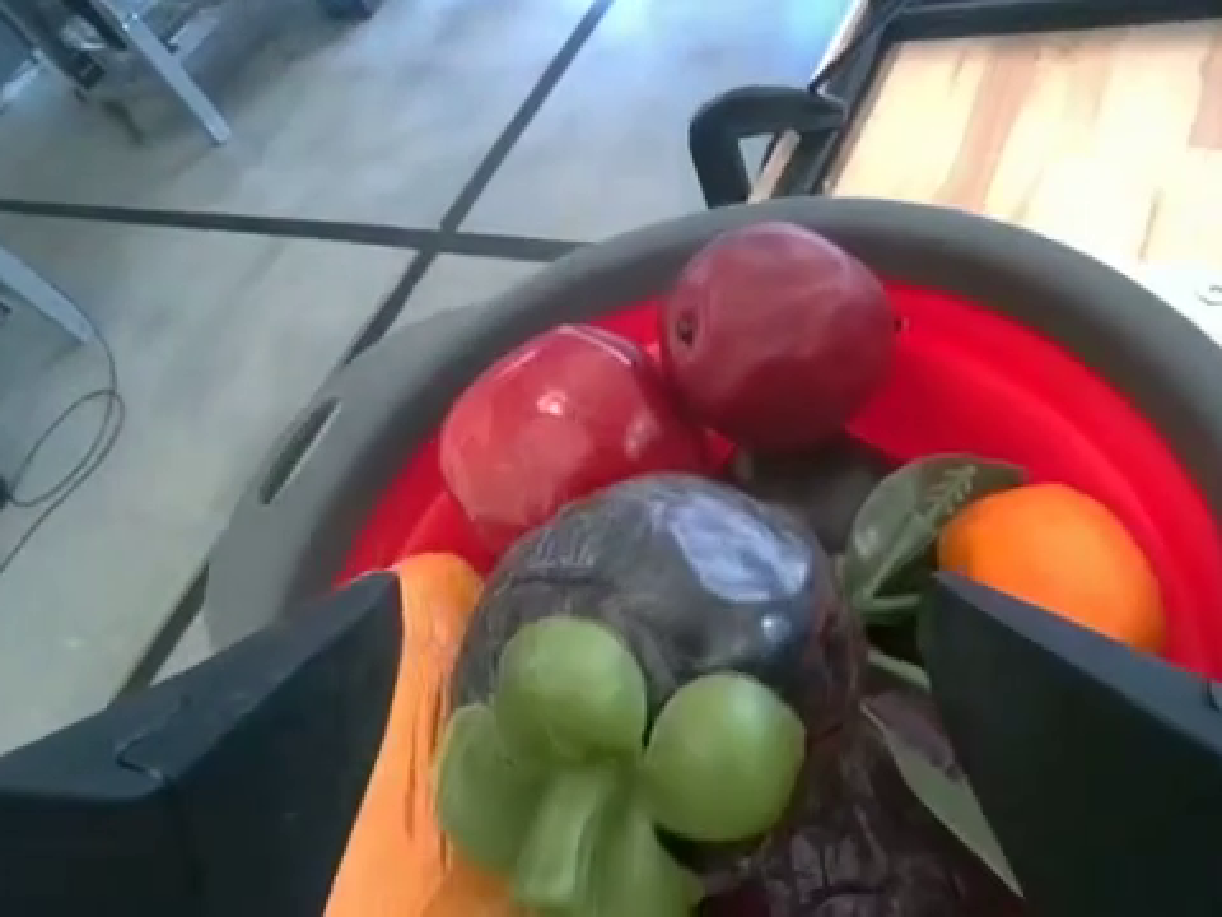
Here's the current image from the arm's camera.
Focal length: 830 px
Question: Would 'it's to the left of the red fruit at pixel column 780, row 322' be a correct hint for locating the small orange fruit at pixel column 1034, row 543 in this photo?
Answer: no

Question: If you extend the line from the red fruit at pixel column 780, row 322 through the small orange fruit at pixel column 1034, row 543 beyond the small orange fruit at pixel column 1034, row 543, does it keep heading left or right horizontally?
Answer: right

